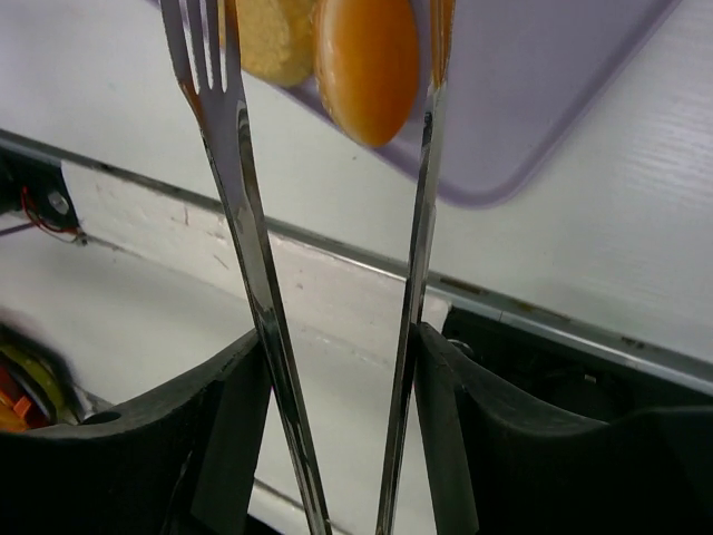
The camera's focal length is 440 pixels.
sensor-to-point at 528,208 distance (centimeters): 25.1
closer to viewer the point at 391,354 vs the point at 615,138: point at 615,138
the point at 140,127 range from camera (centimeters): 35.8
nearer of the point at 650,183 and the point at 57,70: point at 650,183
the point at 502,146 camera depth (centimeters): 23.7
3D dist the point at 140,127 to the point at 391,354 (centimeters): 27.9
